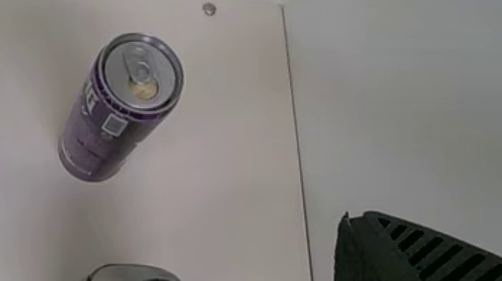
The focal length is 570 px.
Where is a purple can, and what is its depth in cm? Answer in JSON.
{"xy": [131, 90], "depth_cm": 34.7}
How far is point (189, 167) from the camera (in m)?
0.52
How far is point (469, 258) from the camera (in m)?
0.09
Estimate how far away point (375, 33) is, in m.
0.47
